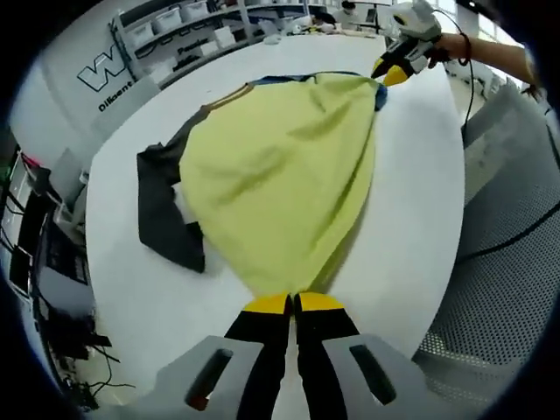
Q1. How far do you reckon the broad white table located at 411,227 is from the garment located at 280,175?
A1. about 144 millimeters

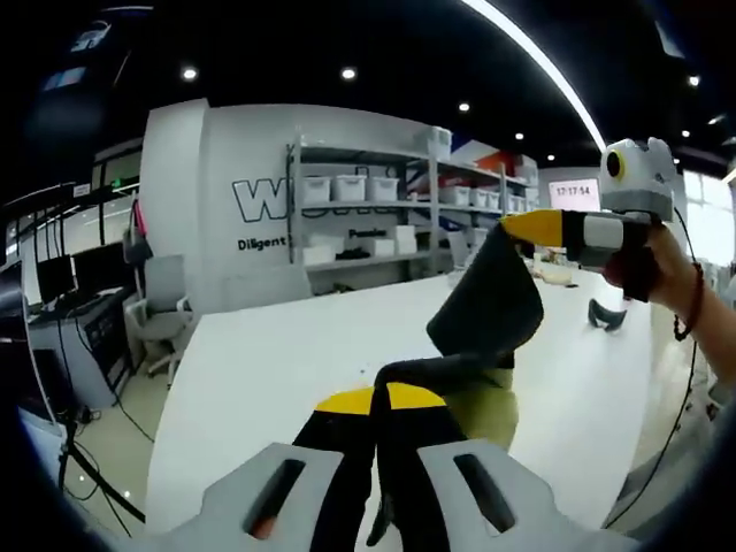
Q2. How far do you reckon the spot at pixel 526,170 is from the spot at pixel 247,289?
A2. about 5112 millimeters

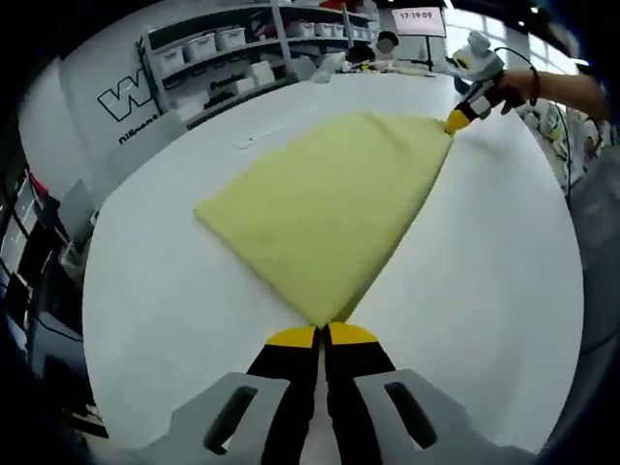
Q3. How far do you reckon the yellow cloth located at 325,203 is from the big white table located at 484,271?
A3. about 158 millimeters

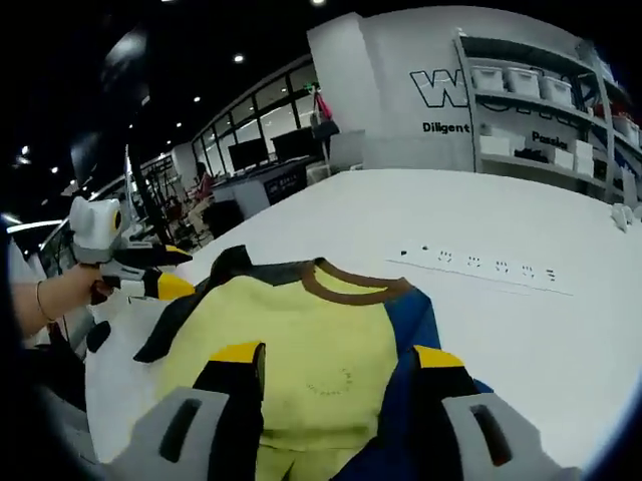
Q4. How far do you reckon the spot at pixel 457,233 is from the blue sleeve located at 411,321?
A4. about 204 millimeters

